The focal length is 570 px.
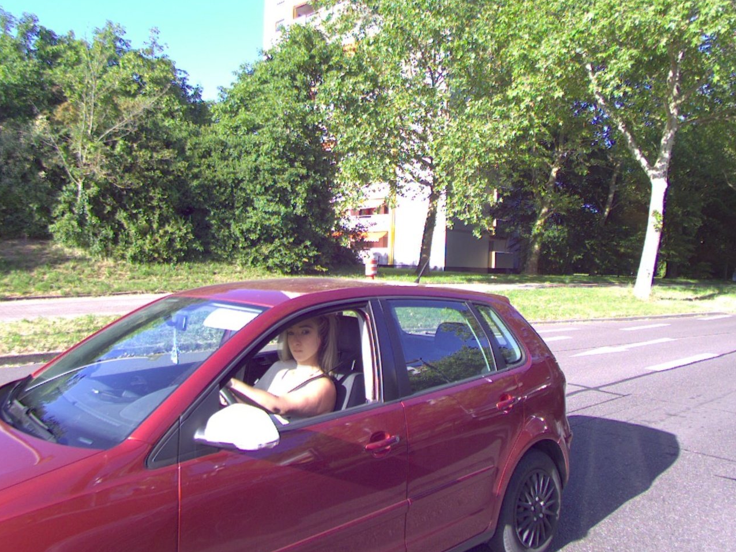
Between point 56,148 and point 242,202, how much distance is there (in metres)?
6.78

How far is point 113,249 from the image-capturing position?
18827 mm

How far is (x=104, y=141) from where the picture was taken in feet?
69.8

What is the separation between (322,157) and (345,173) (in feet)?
24.9

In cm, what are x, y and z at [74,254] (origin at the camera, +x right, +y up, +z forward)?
(-953, 68, 1782)

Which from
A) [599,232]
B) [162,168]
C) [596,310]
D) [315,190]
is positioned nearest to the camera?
[596,310]

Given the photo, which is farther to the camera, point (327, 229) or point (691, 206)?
point (691, 206)

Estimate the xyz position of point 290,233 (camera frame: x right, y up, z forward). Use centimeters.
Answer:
(-314, 163, 2289)

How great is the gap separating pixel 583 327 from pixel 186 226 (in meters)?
13.5

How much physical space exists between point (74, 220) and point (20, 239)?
2114 mm

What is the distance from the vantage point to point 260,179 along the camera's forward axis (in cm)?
2196

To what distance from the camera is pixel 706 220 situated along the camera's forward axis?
141 ft

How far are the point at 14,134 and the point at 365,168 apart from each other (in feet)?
42.2

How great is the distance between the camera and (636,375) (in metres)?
8.81

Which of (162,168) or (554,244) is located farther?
(554,244)

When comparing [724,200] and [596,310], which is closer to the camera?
[596,310]

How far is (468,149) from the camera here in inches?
828

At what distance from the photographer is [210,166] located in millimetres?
21876

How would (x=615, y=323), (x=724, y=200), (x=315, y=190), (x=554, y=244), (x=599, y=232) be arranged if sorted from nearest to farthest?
(x=615, y=323)
(x=315, y=190)
(x=554, y=244)
(x=599, y=232)
(x=724, y=200)

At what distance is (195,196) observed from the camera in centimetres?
2133

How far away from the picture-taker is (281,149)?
22.7 meters

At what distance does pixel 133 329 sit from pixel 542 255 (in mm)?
36017

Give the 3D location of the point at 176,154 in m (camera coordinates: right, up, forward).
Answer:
(-6.79, 4.13, 19.68)
